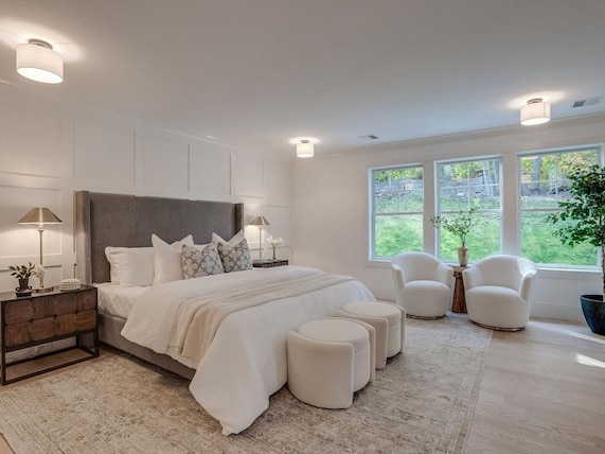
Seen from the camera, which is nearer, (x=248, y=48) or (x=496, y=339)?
(x=248, y=48)

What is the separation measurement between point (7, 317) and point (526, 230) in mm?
5893

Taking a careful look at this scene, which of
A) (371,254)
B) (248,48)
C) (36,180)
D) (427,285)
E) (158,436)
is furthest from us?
(371,254)

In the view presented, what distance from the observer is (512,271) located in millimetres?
4264

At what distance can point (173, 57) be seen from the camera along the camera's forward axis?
2601 mm

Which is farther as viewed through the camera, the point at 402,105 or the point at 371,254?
the point at 371,254

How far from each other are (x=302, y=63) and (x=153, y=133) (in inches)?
97.3

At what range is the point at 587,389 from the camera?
8.12ft

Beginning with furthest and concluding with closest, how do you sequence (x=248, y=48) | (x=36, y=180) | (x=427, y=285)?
(x=427, y=285)
(x=36, y=180)
(x=248, y=48)

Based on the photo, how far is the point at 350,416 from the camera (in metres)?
2.15

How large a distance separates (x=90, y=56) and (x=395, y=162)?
14.3ft

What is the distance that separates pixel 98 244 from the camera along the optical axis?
3586mm

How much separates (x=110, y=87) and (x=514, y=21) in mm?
3381

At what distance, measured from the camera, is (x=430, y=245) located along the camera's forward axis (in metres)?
5.21

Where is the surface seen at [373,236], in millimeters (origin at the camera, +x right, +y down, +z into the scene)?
(1276, 162, 5833)

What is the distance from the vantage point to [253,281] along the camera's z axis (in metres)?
3.22

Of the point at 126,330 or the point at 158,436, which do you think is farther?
the point at 126,330

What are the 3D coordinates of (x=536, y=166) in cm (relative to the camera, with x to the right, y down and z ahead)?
(330, -86, 456)

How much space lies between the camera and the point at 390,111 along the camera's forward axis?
3.88m

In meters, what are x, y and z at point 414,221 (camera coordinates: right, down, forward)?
(1.90, -0.10, 5.47)

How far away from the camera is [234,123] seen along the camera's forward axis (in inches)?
168

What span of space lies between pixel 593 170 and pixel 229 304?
4444 millimetres

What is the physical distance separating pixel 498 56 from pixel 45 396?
14.4 ft
